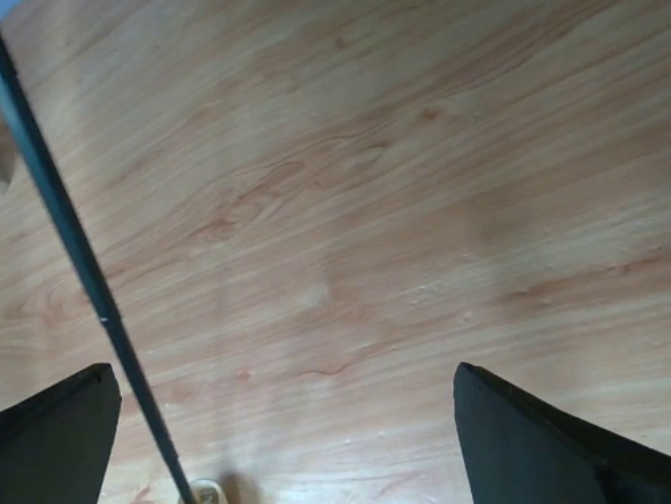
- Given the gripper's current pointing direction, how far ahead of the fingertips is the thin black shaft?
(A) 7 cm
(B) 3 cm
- A
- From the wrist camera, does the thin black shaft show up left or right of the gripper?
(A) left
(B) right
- A
